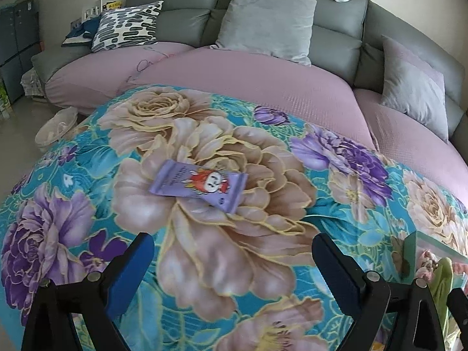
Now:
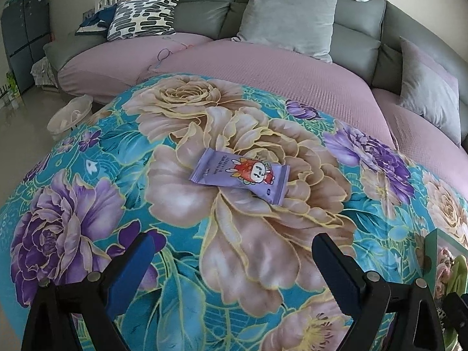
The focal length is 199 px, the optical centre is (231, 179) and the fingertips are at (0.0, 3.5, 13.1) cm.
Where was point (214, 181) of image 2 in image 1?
[171, 191]
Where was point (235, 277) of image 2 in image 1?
[189, 283]
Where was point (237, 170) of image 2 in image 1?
[192, 180]
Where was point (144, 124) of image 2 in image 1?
[114, 139]
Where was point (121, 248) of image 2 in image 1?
[90, 254]
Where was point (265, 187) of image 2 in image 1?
[218, 197]
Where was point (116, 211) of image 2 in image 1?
[87, 221]
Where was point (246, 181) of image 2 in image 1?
[199, 192]
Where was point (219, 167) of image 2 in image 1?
[176, 178]
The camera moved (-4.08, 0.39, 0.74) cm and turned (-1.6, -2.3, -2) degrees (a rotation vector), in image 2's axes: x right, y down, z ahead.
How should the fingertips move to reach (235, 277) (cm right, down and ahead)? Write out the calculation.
Match in image 1: (189, 283)
Lens distortion: too large to triangulate
Depth: about 16.8 cm
Right of the camera: about 0.3 cm
Down from the camera: about 9.1 cm
From the fingertips = (right, down, depth) - fingertips = (0.3, 9.1, 16.8) - (0.0, 3.5, 13.1) = (0.3, 5.6, 3.7) cm
If I closed now, would that point be between the fingertips? no
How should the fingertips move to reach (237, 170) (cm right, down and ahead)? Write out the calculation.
Match in image 1: (192, 180)
Lens distortion: small
Corrected for the turn = (192, 180) rotated by (1.6, 2.3, 2) degrees = (200, 173)
Disparity in x = 200 - 237 = -37 px
Pixels from centre = 200 - 231 = -31 px
Depth = (focal length * move right - pixels from centre * move ahead) / disparity = (199 * (-4.08) - (-31) * 0.74) / (-37) = (-811.92 - (-22.94)) / (-37) = -788.98 / (-37) = 21.3 cm
Right of the camera = (x - centre x) * depth / focal length = (237 - 231) * 21.3 / 199 = 0.6 cm
Down from the camera = (y - centre y) * depth / focal length = (170 - 179) * 21.3 / 199 = -1.0 cm
From the fingertips = (right, down, depth) - fingertips = (0.6, -1.0, 21.3) - (0.0, 3.5, 13.1) = (0.6, -4.5, 8.2) cm
If I closed now, would that point be between the fingertips? no
